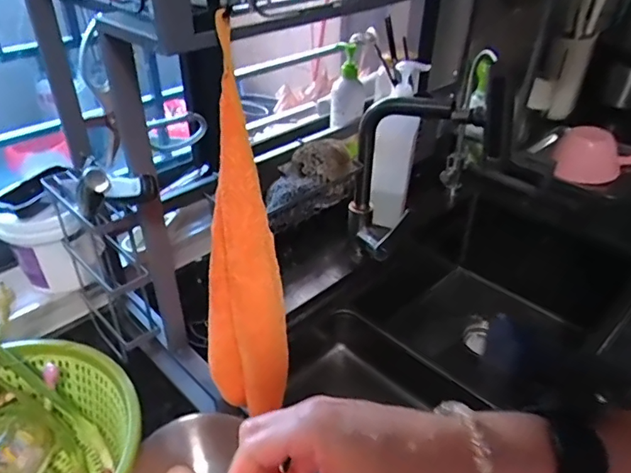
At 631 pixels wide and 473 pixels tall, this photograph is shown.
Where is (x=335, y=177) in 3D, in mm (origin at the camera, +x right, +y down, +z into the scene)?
(32, -93, 796)

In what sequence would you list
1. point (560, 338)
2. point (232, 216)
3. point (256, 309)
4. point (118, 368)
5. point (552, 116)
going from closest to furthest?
1. point (232, 216)
2. point (256, 309)
3. point (118, 368)
4. point (560, 338)
5. point (552, 116)

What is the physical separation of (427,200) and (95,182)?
0.866m

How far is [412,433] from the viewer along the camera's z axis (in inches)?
10.31

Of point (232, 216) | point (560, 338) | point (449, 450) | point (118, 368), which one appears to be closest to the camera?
point (449, 450)

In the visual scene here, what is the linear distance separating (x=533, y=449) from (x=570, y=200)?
97.8 centimetres

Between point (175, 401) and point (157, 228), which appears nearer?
point (157, 228)

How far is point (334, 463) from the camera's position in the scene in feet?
0.839

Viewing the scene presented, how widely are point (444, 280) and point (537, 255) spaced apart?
0.214 meters

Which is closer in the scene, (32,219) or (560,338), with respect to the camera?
(32,219)

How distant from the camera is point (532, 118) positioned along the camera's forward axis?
1.327 meters

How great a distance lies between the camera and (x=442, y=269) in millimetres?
1208

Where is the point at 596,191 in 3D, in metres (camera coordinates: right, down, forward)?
(0.594, -0.095, 1.092)

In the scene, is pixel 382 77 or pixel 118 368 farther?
pixel 382 77

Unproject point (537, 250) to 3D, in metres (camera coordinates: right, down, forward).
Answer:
(0.468, 0.030, 1.083)

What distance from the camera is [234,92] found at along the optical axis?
0.370 meters

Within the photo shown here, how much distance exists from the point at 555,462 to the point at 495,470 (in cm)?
3.6

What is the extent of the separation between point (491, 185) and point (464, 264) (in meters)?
0.195

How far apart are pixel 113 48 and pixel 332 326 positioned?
2.175 ft

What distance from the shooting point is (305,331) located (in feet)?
3.173

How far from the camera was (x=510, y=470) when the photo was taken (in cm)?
25.5

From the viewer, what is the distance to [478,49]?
1.122 metres

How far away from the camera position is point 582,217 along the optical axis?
1.145 m
